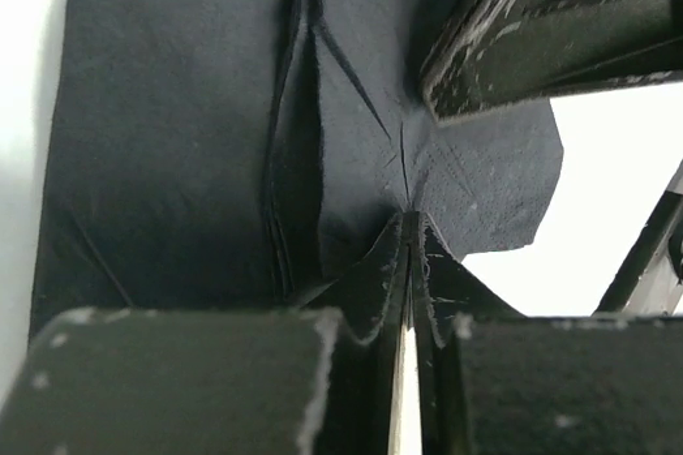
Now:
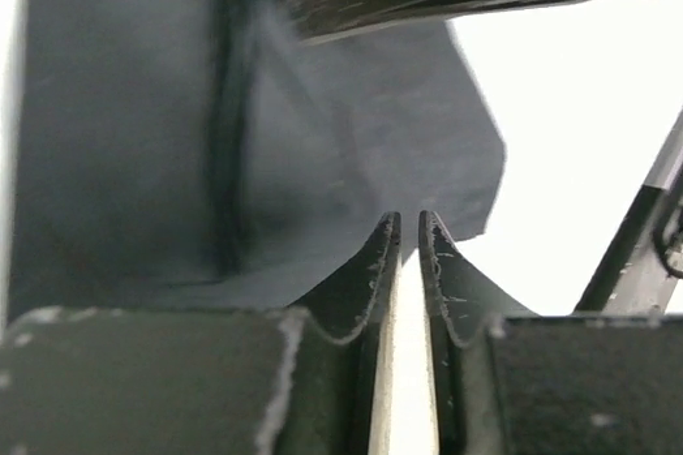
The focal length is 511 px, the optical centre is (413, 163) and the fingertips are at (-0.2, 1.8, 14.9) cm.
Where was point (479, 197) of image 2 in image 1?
[526, 205]
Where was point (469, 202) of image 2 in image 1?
[516, 210]
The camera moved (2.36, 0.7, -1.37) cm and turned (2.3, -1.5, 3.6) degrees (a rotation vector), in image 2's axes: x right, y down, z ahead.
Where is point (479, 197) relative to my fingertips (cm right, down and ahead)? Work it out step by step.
Match in image 1: (526, 205)
Lens distortion: small
With the camera's turn undone = (526, 205) rotated by (-2.3, 1.5, -3.6) degrees = (544, 218)
Shift in x = 544 - 479 = 65 px
Pixels from centre = 544 - 413 = 131 px
Depth = (focal length · move right - pixels from centre · move ahead) / shift = (511 · 2.36 - 131 · (-1.37)) / 65 = (1205.96 - (-179.47)) / 65 = 1385.43 / 65 = 21.3 cm
Right of the camera = (x - centre x) · depth / focal length = (479 - 413) · 21.3 / 511 = 2.8 cm
Down from the camera = (y - centre y) · depth / focal length = (197 - 163) · 21.3 / 511 = 1.4 cm
From the fingertips = (right, down, depth) - fingertips = (2.8, 1.4, 21.3) - (-0.2, 1.8, 14.9) = (3.0, -0.4, 6.4) cm
Would the fingertips close on that exact spot? no
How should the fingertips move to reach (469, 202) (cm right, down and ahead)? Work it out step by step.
Match in image 1: (516, 210)
Lens distortion: small
With the camera's turn undone = (516, 210) rotated by (-2.3, 1.5, -3.6) degrees = (534, 224)
Shift in x = 534 - 469 = 65 px
Pixels from centre = 534 - 413 = 121 px
Depth = (focal length · move right - pixels from centre · move ahead) / shift = (511 · 2.36 - 121 · (-1.37)) / 65 = (1205.96 - (-165.77)) / 65 = 1371.73 / 65 = 21.1 cm
Right of the camera = (x - centre x) · depth / focal length = (469 - 413) · 21.1 / 511 = 2.3 cm
Down from the camera = (y - centre y) · depth / focal length = (202 - 163) · 21.1 / 511 = 1.6 cm
From the fingertips = (right, down, depth) - fingertips = (2.3, 1.6, 21.1) - (-0.2, 1.8, 14.9) = (2.5, -0.2, 6.2) cm
Would the fingertips close on that exact spot? no
